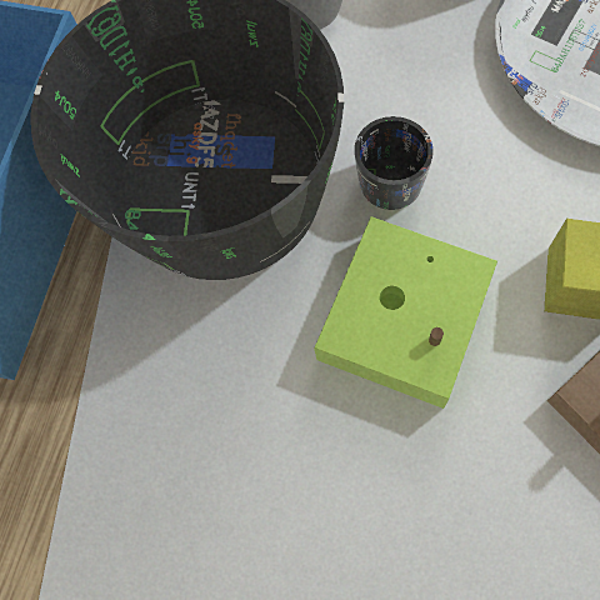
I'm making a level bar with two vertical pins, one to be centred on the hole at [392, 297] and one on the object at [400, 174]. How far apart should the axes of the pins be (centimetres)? 9.5
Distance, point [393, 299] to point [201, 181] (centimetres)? 15.4
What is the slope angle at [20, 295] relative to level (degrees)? 90
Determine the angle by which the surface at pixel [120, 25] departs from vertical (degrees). 8
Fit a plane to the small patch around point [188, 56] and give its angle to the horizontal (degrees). 79
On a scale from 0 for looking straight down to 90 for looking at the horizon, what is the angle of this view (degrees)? 21
